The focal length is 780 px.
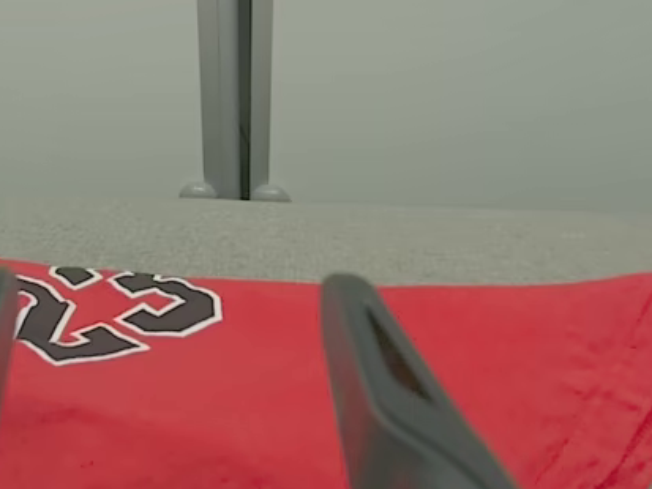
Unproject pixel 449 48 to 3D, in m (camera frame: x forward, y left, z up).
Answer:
(0.690, -0.102, 0.168)

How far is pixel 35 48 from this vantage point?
27.10 inches

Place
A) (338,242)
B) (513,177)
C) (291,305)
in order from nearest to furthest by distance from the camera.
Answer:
(291,305), (338,242), (513,177)

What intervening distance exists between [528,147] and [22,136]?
47.5 centimetres

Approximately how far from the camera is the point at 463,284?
0.37 metres

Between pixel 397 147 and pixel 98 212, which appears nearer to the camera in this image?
pixel 98 212

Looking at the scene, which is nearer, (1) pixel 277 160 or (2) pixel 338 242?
(2) pixel 338 242

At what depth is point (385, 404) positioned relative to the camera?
84 mm

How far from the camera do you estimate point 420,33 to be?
68.3 centimetres

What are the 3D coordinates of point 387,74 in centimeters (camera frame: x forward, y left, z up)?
(70.3, -5.2, 15.0)

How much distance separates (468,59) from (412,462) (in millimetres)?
650

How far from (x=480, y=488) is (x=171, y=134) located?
683 millimetres

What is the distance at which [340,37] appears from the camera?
686 millimetres

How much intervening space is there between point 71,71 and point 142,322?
48.4cm

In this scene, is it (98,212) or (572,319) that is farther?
(98,212)

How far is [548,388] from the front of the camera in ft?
0.93

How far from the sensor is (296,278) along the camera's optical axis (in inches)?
14.09

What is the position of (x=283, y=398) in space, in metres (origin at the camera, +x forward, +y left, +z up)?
(0.251, 0.014, -0.049)

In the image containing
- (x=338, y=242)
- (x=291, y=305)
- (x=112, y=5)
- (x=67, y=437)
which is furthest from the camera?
(x=112, y=5)

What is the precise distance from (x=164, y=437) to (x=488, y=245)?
23.8 cm

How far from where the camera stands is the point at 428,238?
16.21 inches

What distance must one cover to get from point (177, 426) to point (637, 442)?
0.500 feet

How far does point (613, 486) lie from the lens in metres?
0.26
